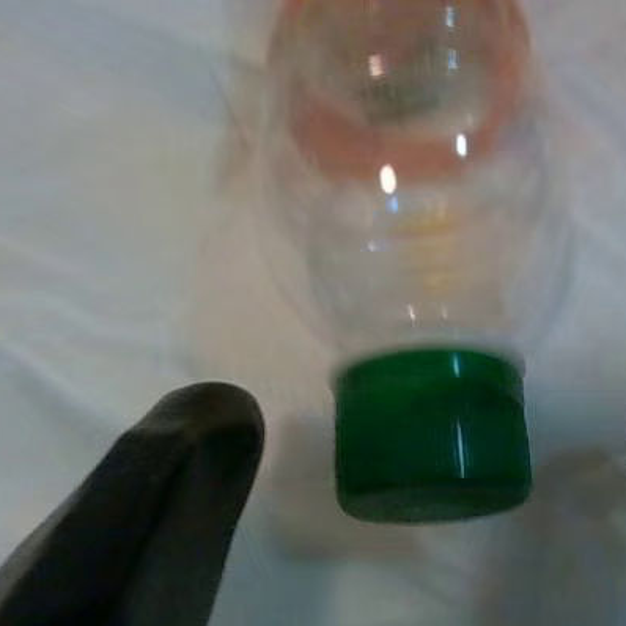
What would you say the width of the green cap is? No need to be exact.

~0.03 metres

Give me the depth of the green cap. No need to be exact.

~0.10 metres

